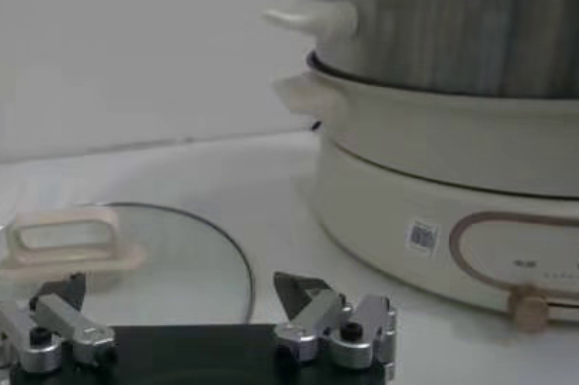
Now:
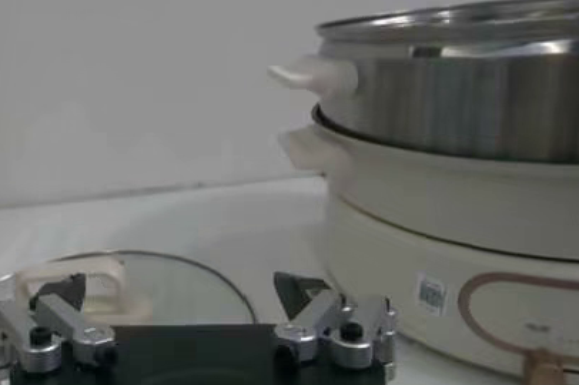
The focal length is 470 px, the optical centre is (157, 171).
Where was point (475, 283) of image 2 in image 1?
[467, 222]
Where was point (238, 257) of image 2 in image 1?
[230, 207]
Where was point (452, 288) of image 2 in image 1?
[444, 229]
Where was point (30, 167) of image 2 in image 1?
[18, 122]
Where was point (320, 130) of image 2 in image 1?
[315, 75]
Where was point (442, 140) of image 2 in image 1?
[441, 79]
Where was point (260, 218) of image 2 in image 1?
[251, 171]
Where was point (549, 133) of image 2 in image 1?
[549, 68]
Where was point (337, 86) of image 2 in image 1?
[336, 26]
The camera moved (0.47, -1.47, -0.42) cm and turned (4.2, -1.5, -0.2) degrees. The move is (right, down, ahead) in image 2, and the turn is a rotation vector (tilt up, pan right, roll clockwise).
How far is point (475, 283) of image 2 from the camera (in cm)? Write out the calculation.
Match in image 1: (467, 222)
Lens distortion: small
Corrected for the turn = (467, 222) rotated by (-4.2, 1.5, 0.2) degrees = (488, 260)
Shift in y = 260 − 283 = -23 px
Pixels from centre = 260 − 171 = 89 px
Depth = (focal length × move down − pixels from centre × move ahead) ÷ shift = (470 × (-1.47) − 89 × (-0.42)) ÷ (-23) = (-690.9 − (-37.38)) ÷ (-23) = -653.52 ÷ (-23) = 28.4 cm
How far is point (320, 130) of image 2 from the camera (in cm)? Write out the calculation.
Match in image 1: (315, 75)
Lens distortion: small
Corrected for the turn = (315, 75) rotated by (-4.2, 1.5, 0.2) degrees = (327, 110)
Shift in y = 110 − 130 = -20 px
Pixels from centre = 110 − 171 = -61 px
Depth = (focal length × move down − pixels from centre × move ahead) ÷ shift = (470 × (-1.47) − (-61) × (-0.42)) ÷ (-20) = (-690.9 − 25.62) ÷ (-20) = -716.52 ÷ (-20) = 35.8 cm
